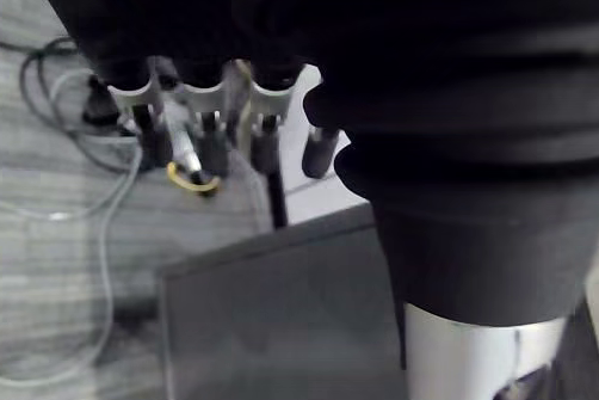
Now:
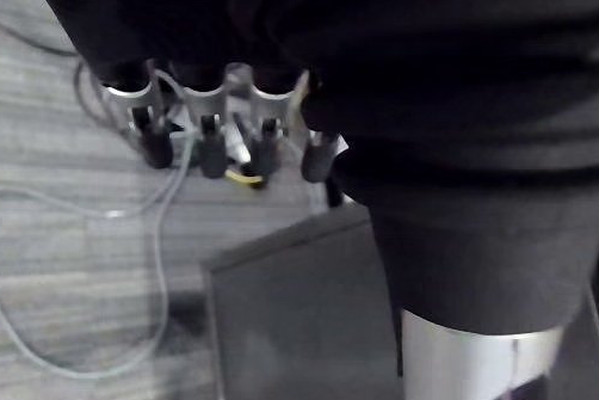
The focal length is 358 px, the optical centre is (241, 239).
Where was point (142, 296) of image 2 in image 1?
[85, 301]
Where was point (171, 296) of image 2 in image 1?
[116, 302]
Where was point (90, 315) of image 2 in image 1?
[30, 321]
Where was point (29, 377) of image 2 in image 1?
out of view
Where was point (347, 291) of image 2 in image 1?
[294, 300]
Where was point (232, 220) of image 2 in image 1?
[180, 226]
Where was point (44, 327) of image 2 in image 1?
out of view
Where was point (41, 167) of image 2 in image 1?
out of view
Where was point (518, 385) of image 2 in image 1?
on the gripper
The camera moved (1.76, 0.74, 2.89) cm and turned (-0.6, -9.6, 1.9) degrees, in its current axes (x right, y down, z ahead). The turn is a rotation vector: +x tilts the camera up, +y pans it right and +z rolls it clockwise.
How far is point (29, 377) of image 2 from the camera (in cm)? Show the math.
Match in image 1: out of view, so can't triangulate
Depth ≈ 52.2 cm
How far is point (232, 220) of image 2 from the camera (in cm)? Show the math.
Match in image 1: (180, 226)
Lens distortion: small
Corrected for the turn = (180, 226) rotated by (0.6, 9.6, -1.9) degrees = (240, 223)
Parallax in x = 240 - 232 = 8 px, too small to triangulate
Depth ≈ 74.7 cm
